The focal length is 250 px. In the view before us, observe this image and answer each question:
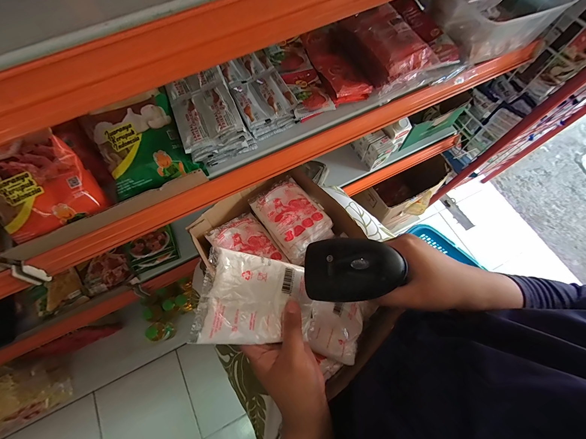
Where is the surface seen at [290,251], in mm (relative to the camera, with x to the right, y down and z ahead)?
(-3, 48, 382)

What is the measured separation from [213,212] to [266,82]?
21.5cm

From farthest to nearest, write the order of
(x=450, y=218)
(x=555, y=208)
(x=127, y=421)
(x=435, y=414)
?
(x=555, y=208)
(x=450, y=218)
(x=127, y=421)
(x=435, y=414)

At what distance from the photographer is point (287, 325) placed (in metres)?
0.267

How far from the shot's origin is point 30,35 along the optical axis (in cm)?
24.4

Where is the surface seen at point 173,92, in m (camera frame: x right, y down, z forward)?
(-0.159, -0.169, 0.337)

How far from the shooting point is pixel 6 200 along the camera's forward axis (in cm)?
27.9

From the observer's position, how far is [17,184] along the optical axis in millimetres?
279

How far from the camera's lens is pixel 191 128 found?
31.2 cm

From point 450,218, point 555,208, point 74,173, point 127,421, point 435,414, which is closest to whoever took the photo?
point 435,414

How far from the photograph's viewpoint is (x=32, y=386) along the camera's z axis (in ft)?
2.214

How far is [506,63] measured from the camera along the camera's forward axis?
46.9cm

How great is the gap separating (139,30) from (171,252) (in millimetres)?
467

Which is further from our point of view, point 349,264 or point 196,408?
point 196,408

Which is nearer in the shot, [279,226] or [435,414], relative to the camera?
[435,414]

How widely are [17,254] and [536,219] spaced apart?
1.810 meters

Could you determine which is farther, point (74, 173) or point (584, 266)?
point (584, 266)

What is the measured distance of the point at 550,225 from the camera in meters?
1.243

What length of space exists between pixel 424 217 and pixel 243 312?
42.57 inches

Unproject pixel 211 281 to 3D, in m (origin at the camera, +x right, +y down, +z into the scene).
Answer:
(-0.081, 0.062, 0.250)

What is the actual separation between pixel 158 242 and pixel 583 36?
866mm

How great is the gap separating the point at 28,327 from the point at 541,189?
203.2cm

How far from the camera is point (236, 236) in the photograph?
407mm
